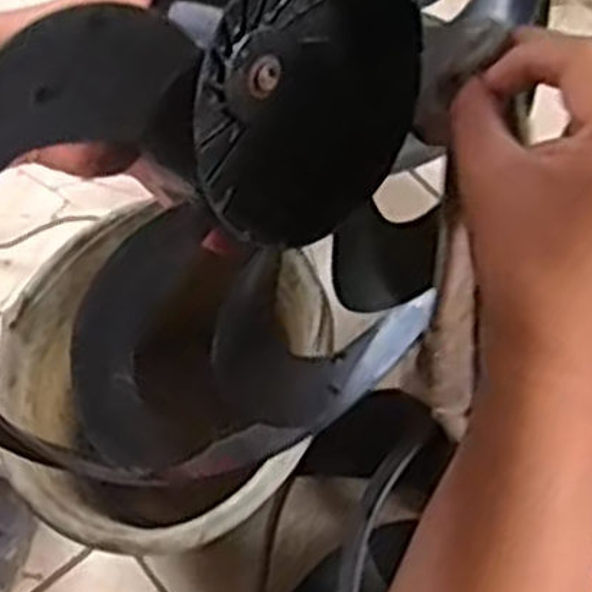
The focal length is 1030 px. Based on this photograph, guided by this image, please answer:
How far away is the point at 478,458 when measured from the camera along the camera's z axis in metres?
0.397

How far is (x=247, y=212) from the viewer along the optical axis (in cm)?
47.5

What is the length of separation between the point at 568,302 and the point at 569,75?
8.2 centimetres

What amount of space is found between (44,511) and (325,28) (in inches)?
14.71

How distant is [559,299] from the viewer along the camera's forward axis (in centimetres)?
37.5

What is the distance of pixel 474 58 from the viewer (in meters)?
0.410

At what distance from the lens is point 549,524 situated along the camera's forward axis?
388mm

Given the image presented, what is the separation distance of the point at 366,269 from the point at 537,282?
0.181m

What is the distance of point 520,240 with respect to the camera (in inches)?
15.06

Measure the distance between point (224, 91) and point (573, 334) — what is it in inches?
7.09

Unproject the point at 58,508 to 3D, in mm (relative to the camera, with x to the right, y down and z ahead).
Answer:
(-154, 137, 675)

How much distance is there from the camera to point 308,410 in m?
0.536

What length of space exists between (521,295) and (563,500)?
78 mm

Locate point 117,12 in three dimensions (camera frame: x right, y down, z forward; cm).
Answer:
(-6.3, -10.0, 35.5)

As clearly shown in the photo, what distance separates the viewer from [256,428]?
21.10 inches

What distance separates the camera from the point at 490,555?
388mm

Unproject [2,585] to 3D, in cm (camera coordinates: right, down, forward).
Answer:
(-21.8, 21.4, 77.6)
